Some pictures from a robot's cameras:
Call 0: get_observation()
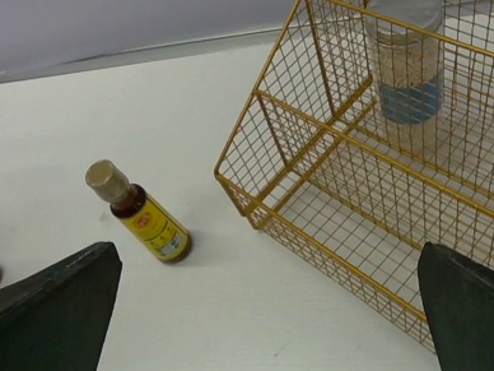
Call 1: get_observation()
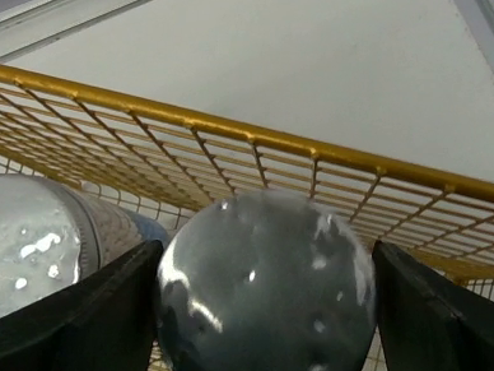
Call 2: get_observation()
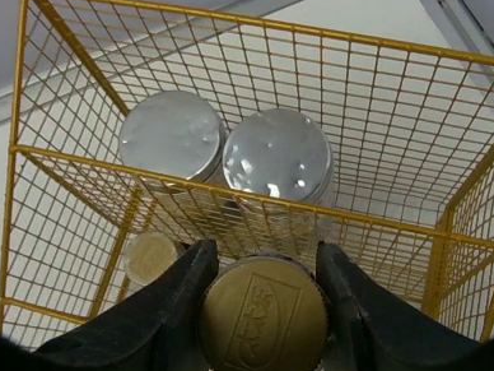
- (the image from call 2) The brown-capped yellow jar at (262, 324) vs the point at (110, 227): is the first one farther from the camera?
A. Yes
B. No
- B
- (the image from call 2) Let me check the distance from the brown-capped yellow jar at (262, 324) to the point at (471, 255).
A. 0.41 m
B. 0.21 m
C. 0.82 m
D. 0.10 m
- B
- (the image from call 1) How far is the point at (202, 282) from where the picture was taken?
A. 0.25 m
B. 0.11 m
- B
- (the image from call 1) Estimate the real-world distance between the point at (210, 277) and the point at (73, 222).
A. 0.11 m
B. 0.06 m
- B
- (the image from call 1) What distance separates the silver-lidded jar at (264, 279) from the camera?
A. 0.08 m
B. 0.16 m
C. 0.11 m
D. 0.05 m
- C
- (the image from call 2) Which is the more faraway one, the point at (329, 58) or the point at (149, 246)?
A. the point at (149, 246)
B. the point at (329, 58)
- B
